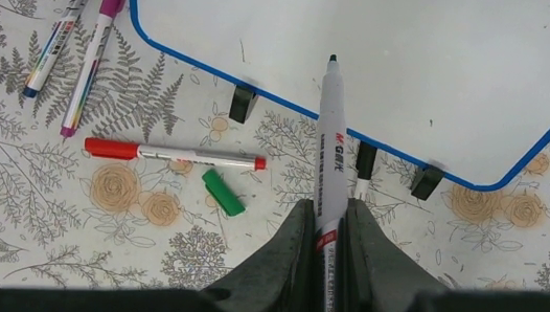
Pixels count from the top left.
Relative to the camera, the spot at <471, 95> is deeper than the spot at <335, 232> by 15.1 centimetres.
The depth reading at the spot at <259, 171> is 36.7 centimetres.
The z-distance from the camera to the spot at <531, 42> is 23.4 centimetres.
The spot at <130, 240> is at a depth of 38.0 centimetres.
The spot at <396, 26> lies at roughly 26.2 centimetres from the camera.
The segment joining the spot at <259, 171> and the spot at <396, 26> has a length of 16.1 centimetres.
